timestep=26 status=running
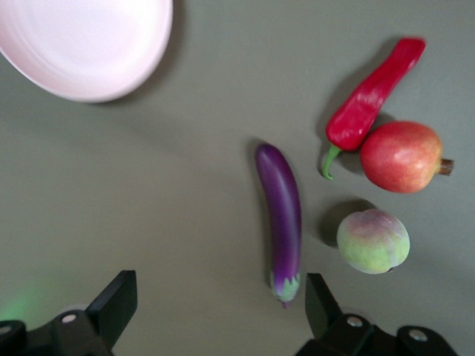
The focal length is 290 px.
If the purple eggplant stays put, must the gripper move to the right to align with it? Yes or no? yes
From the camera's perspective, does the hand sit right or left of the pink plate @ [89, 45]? right
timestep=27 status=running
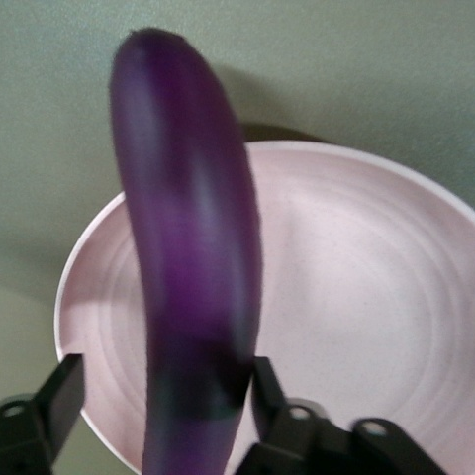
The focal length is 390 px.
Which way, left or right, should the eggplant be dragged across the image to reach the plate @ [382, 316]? right
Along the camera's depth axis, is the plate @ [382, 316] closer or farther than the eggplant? farther
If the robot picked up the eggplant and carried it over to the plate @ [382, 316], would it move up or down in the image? down
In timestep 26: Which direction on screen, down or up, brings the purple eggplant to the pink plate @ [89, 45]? up
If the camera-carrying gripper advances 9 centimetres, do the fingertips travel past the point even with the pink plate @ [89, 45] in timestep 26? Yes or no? no
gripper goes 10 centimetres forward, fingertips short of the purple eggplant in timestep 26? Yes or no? yes
